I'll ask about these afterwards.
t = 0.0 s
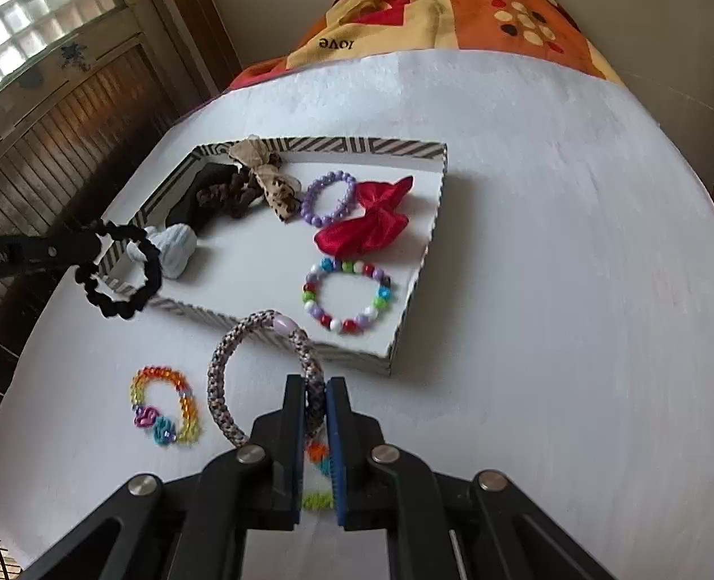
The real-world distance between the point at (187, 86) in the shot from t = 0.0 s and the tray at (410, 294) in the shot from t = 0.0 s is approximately 792 millimeters.
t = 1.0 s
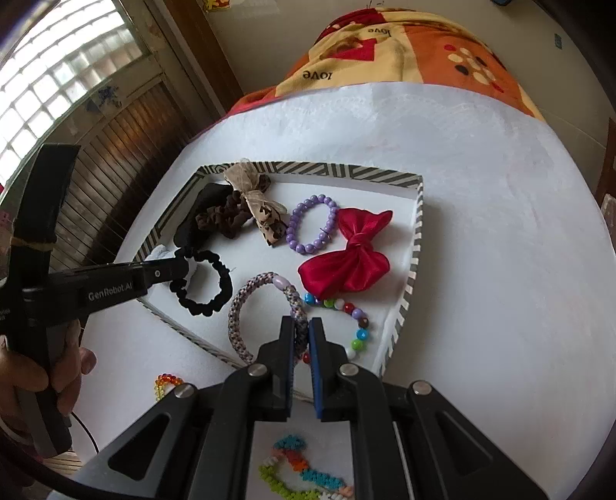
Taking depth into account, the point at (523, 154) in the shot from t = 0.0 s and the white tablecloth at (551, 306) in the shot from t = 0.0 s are 192 millimeters apart.
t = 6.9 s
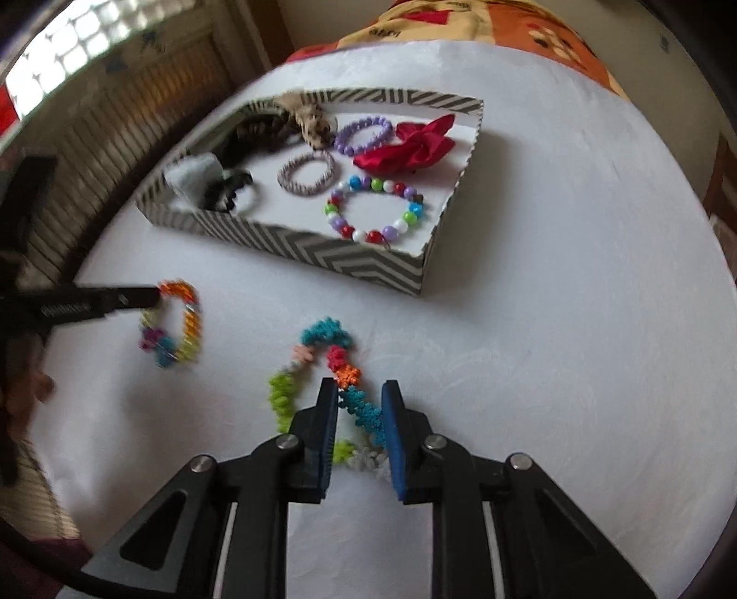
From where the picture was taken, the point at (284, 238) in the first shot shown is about 322 millimeters away.
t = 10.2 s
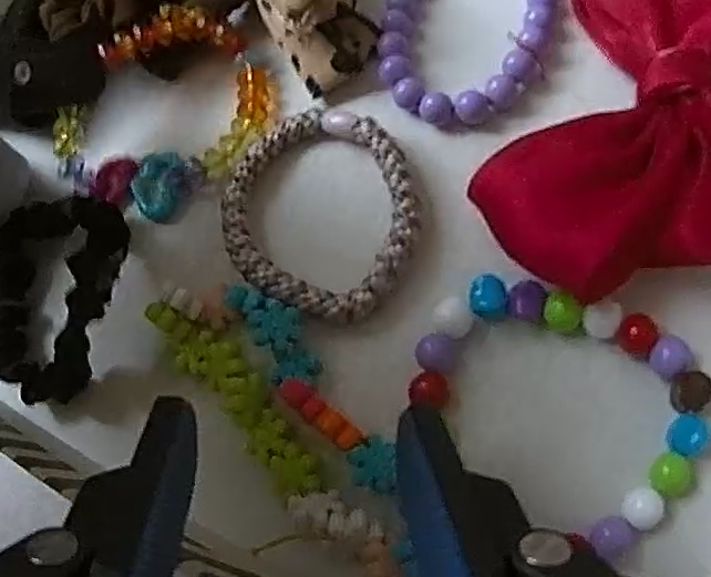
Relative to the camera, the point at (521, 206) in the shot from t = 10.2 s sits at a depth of 151 millimeters.
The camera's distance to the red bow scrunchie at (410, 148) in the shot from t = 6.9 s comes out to 186 millimeters.
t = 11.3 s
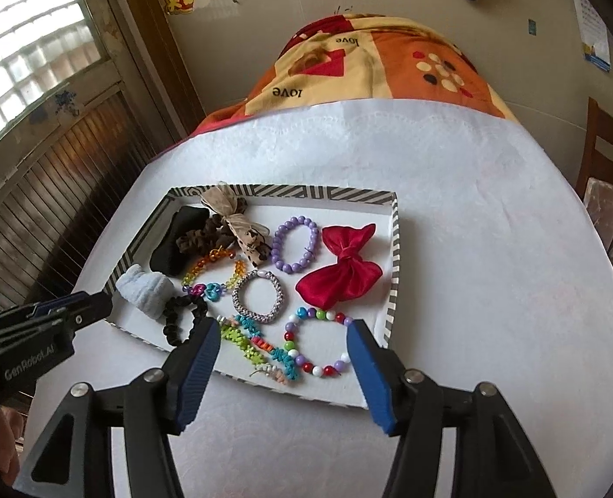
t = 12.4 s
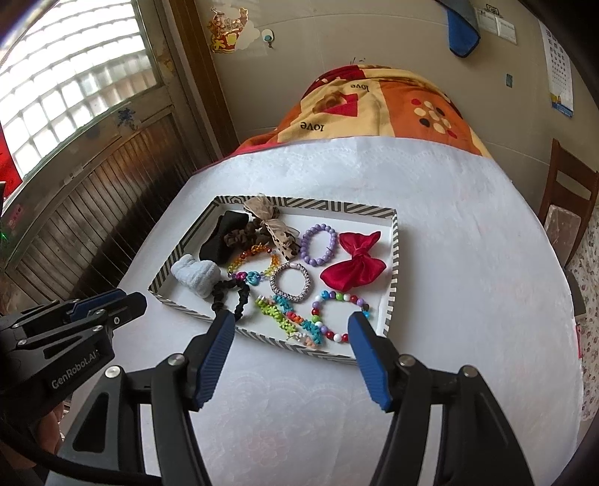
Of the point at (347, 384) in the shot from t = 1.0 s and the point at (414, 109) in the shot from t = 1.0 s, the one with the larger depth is the point at (414, 109) in the shot from t = 1.0 s.
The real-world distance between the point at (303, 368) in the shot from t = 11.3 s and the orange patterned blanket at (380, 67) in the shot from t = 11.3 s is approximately 525 millimeters.
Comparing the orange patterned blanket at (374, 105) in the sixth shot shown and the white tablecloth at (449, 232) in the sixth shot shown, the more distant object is the orange patterned blanket.
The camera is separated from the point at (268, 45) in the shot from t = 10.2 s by 212 millimeters.
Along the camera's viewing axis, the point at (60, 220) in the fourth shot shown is 198 millimeters out.
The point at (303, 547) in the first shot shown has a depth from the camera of 170 millimeters.
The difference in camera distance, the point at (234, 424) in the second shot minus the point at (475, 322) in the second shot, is -105 millimeters.
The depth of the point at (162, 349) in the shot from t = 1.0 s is 233 millimeters.
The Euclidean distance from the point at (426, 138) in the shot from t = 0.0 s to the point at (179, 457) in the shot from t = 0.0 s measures 398 millimeters.
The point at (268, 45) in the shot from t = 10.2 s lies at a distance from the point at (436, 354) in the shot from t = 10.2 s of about 119 millimeters.
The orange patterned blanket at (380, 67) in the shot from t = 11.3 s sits 418 millimeters from the camera.
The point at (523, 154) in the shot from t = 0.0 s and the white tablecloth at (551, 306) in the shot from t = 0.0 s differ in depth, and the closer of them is the white tablecloth at (551, 306) in the shot from t = 0.0 s.
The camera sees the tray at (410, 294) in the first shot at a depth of 224 millimeters.
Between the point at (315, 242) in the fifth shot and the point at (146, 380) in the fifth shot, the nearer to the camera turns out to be the point at (146, 380) in the fifth shot.
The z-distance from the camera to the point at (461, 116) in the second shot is 226 millimeters.
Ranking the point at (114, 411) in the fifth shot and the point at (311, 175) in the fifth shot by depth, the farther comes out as the point at (311, 175) in the fifth shot.
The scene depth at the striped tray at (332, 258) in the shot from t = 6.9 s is 158 millimeters.
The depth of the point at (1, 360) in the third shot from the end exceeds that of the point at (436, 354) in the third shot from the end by 28 millimeters.
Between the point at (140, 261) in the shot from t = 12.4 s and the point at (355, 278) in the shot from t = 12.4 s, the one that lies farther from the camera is the point at (140, 261) in the shot from t = 12.4 s.
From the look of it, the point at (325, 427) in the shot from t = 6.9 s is 90 millimeters from the camera.
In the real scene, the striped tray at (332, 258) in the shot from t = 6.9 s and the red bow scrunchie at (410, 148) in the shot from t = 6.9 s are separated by 114 millimeters, point to point.
